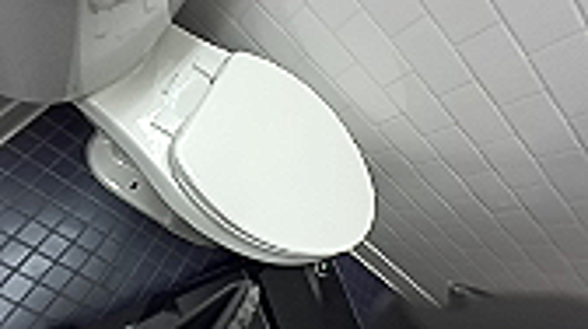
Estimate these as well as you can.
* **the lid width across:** 41 centimeters
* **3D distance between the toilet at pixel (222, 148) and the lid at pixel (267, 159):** 9 centimeters
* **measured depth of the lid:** 58 centimeters
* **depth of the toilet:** 53 centimeters
